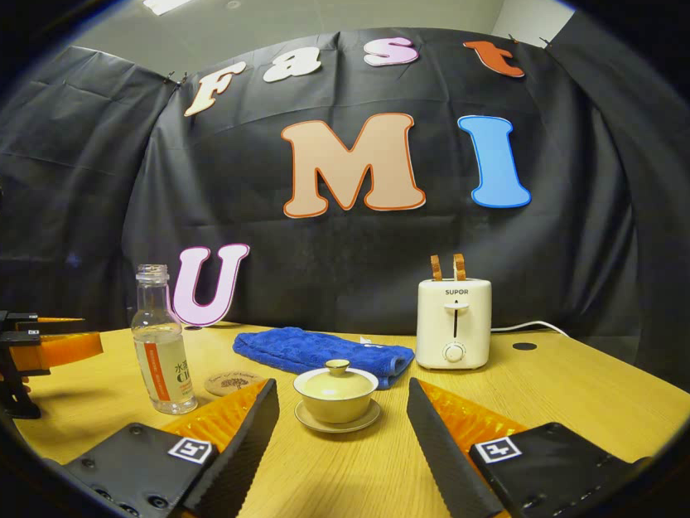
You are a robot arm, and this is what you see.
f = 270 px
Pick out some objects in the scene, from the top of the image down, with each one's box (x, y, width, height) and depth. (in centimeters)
- black curtain: [123, 28, 516, 333]; 77.2 cm
- colorful letter cutout: [184, 61, 62, 56]; 78.3 cm
- colorful letter cutout: [281, 113, 145, 105]; 65.3 cm
- colorful letter cutout: [458, 115, 73, 93]; 58.0 cm
- colorful letter cutout: [172, 244, 77, 83]; 74.5 cm
- clear plastic bottle: [131, 264, 66, 150]; 22.6 cm
- white toaster: [415, 278, 77, 92]; 40.1 cm
- blue towel: [233, 327, 181, 63]; 45.4 cm
- round wooden coaster: [205, 370, 60, 27]; 33.1 cm

